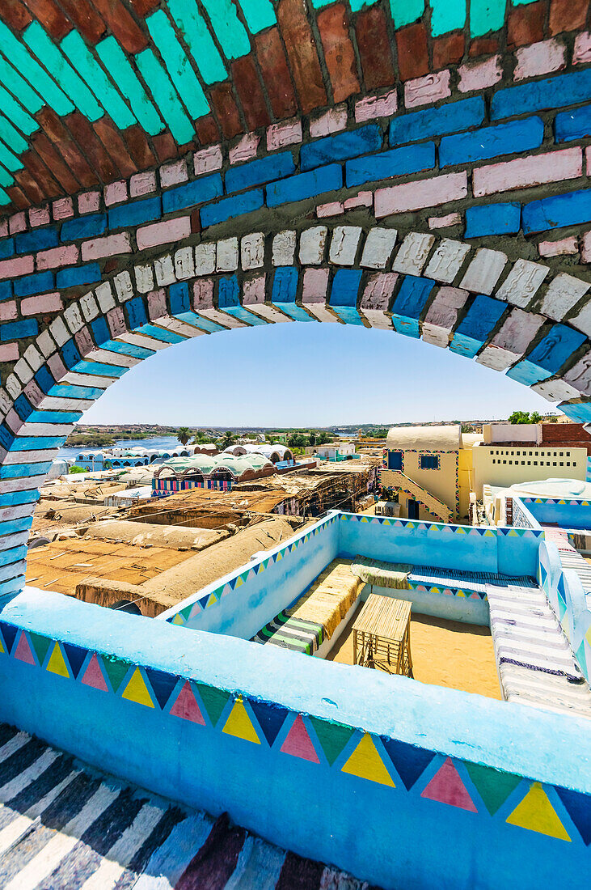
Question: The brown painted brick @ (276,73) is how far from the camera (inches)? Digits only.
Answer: 41.1

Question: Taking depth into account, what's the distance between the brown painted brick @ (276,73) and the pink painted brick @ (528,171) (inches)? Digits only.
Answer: 23.6

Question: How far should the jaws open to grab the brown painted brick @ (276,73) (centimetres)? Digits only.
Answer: 6.2

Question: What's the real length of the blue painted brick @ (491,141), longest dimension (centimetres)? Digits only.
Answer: 21.3

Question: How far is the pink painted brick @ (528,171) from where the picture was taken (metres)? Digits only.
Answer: 0.903

